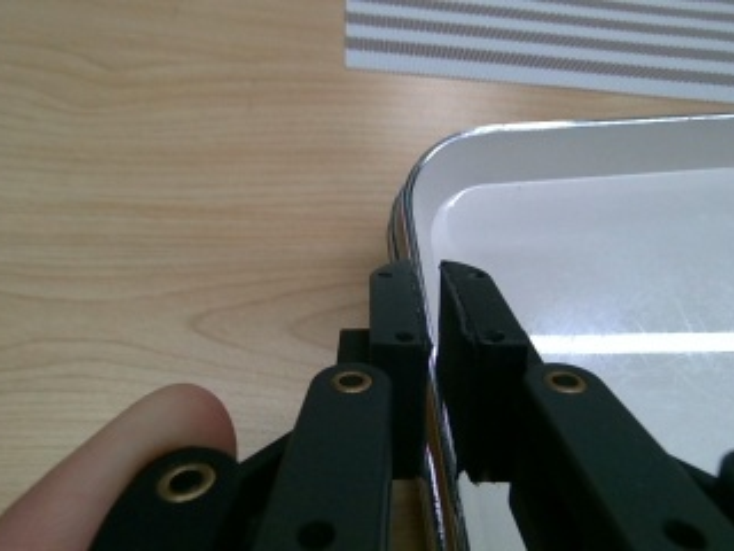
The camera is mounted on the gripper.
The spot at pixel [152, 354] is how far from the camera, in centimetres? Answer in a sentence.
The spot at pixel [152, 354] lies at roughly 13.7 centimetres from the camera.
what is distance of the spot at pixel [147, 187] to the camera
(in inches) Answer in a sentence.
The spot at pixel [147, 187] is at a depth of 6.7 inches.
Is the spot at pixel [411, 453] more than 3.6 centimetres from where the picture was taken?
Yes
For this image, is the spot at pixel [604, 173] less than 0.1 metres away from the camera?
No
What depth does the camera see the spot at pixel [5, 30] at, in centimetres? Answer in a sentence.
The distance from the camera to the spot at pixel [5, 30] is 21.3 centimetres.
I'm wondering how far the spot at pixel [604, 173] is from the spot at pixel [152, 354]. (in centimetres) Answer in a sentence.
The vector from the spot at pixel [152, 354] to the spot at pixel [604, 173] has a length of 15.9 centimetres.
